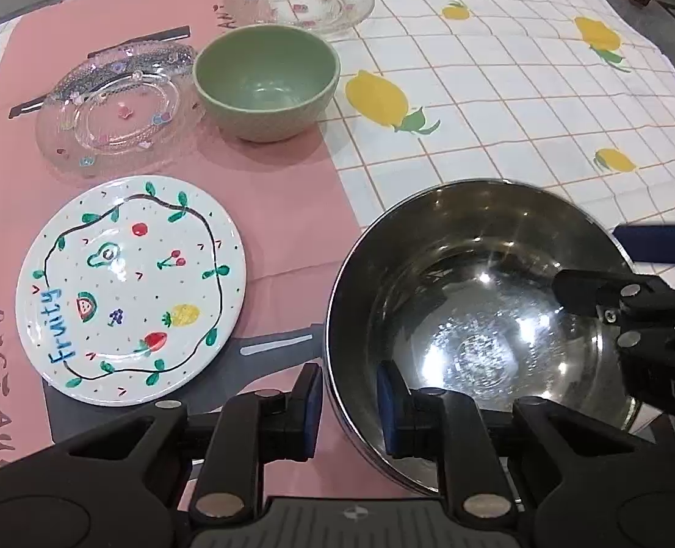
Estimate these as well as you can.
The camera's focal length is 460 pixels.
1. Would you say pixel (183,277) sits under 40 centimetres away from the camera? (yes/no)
yes
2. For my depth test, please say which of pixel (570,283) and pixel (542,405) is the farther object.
pixel (570,283)
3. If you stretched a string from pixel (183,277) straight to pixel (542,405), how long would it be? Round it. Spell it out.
twenty-two centimetres
